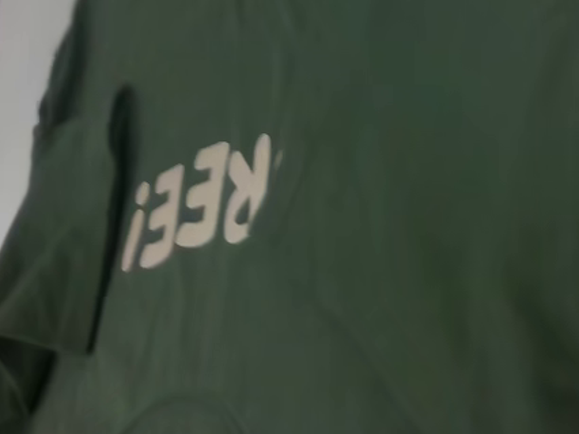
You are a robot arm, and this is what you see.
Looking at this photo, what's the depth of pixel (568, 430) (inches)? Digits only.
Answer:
8.3
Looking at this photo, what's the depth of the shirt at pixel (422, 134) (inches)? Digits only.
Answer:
11.3
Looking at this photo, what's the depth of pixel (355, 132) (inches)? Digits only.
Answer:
12.6
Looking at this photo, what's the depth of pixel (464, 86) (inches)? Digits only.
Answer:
10.8
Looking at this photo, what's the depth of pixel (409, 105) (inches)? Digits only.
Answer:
11.7
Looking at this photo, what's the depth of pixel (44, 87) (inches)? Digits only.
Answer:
28.7
